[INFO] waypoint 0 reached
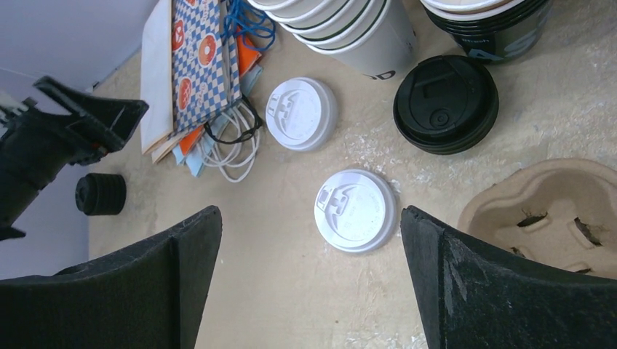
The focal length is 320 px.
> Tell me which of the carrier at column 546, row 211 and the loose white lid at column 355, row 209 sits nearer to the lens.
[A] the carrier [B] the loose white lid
[A]
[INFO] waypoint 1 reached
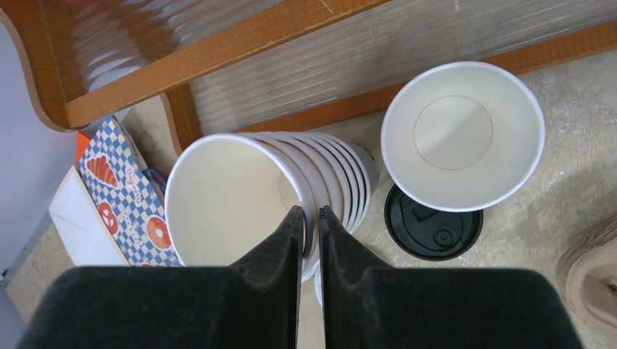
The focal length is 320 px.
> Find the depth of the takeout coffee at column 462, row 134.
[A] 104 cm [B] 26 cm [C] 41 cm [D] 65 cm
[B]
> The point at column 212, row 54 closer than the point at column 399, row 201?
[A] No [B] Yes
[B]
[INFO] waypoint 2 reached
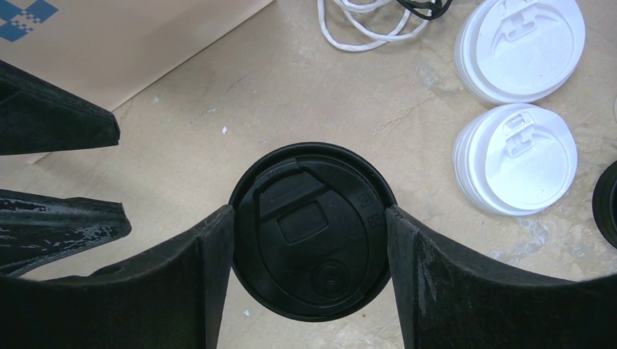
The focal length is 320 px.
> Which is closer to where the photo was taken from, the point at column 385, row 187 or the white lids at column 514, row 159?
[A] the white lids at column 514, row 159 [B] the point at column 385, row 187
[B]
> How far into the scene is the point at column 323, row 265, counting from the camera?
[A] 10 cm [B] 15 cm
[B]
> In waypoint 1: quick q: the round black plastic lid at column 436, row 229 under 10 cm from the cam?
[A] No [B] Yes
[A]
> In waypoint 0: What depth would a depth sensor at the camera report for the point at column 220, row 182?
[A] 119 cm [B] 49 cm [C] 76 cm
[B]
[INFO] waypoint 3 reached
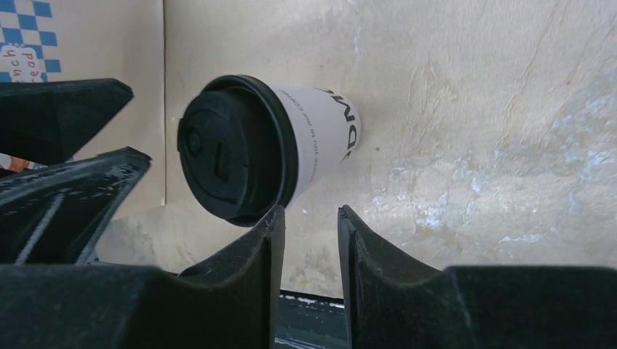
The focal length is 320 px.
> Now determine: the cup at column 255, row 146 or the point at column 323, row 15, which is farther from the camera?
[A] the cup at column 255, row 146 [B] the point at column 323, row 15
[B]
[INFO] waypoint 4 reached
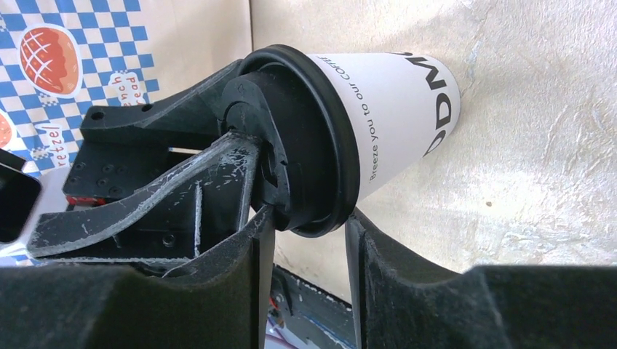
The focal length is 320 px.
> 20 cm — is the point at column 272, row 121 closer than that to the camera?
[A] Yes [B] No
[A]
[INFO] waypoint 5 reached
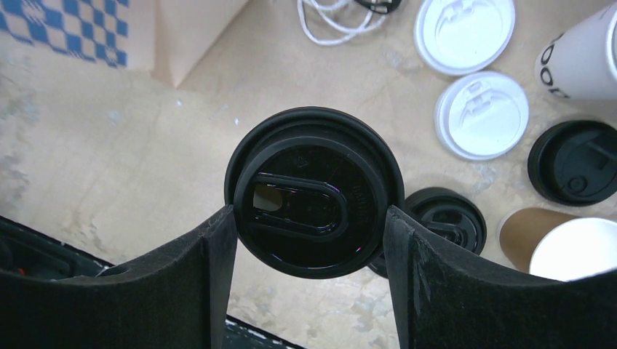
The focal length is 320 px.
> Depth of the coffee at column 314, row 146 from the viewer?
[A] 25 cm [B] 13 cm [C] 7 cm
[B]
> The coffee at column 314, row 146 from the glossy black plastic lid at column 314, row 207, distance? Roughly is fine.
3 cm
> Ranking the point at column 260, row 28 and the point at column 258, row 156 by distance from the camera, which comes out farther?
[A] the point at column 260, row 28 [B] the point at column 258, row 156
[A]
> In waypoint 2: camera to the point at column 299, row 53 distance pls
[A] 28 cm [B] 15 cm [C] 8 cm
[A]
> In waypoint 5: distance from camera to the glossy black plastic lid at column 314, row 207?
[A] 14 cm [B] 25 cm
[A]
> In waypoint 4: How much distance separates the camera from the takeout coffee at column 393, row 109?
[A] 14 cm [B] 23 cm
[A]
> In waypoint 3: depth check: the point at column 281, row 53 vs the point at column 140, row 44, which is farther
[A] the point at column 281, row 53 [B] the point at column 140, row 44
[B]
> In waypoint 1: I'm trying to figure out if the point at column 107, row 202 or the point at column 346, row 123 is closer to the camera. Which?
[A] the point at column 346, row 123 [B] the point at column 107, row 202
[A]
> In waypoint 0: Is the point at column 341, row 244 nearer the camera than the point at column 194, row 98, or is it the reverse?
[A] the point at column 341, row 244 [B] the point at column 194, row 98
[A]
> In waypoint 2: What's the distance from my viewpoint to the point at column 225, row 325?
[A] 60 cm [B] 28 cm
[B]
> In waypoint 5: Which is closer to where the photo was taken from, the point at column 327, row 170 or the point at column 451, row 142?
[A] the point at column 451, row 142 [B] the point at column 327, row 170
[B]
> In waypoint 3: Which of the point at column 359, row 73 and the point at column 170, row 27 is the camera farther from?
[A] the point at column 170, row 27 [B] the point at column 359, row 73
[A]
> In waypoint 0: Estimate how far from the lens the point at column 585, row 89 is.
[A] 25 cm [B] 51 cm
[A]
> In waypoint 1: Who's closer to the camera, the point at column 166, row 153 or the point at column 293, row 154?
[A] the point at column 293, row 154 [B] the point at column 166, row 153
[A]
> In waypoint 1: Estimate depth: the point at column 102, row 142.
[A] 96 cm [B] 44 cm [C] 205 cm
[B]
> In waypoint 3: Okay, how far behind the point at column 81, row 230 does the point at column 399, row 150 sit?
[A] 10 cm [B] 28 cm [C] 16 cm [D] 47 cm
[A]
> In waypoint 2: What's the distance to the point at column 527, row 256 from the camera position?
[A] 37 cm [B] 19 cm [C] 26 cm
[C]
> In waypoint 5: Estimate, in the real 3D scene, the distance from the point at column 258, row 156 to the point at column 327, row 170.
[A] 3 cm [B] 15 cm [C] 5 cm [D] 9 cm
[A]
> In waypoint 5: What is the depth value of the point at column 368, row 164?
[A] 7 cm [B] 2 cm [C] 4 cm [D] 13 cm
[D]
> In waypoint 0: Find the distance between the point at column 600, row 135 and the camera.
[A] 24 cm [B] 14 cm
[A]
